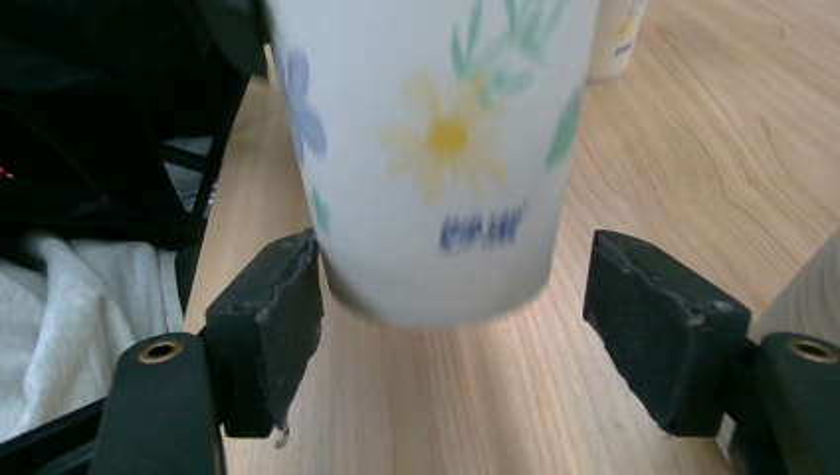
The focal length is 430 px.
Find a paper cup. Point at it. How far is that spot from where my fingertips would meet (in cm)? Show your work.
Where the fingertips would meet: pixel (453, 262), depth ≈ 11.2 cm
Paper cup: pixel (432, 84), depth ≈ 7.0 cm
Ahead = object depth − fingertip depth = 7.0 − 11.2 = -4.2 cm
Right of the fingertips ≈ -0.7 cm
Down from the fingertips ≈ -3.1 cm
Straight-line distance = √(ahead² + right² + down²) = √((-4.2)² + (-0.7)² + (-3.1)²) = 5.3 cm
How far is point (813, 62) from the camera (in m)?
0.27
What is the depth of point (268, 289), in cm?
7.0
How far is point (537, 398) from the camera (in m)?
0.18
